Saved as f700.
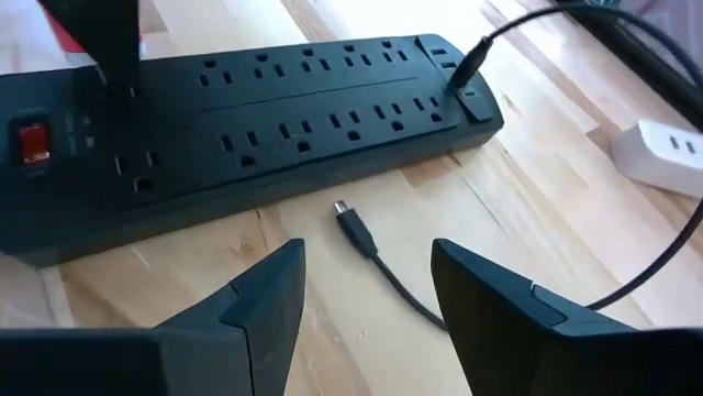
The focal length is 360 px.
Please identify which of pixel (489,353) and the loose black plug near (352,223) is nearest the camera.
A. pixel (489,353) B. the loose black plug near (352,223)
A. pixel (489,353)
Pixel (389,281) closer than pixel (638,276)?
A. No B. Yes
B. Yes
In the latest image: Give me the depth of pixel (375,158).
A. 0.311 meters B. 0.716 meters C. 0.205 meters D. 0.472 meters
C. 0.205 meters
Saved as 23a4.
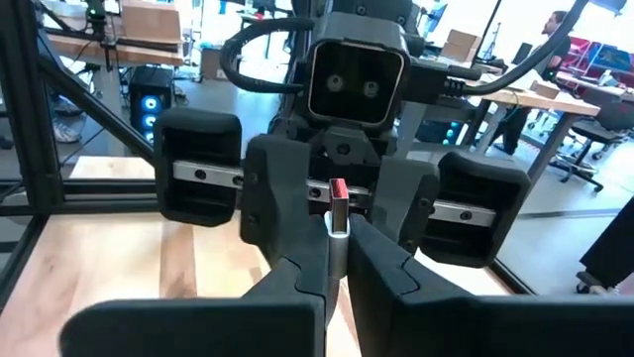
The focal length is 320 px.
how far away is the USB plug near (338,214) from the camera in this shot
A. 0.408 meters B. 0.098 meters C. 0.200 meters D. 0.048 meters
B. 0.098 meters
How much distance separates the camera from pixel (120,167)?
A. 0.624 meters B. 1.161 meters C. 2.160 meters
A. 0.624 meters
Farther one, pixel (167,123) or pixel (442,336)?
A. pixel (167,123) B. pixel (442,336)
A. pixel (167,123)
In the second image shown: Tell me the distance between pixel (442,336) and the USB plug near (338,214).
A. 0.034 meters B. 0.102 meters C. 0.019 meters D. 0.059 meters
D. 0.059 meters
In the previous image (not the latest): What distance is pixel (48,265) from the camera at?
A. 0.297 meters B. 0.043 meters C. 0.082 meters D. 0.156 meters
D. 0.156 meters
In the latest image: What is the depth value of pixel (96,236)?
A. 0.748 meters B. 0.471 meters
B. 0.471 meters
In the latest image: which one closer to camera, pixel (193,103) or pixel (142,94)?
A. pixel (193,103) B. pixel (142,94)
B. pixel (142,94)
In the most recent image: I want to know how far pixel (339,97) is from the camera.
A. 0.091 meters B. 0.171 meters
B. 0.171 meters
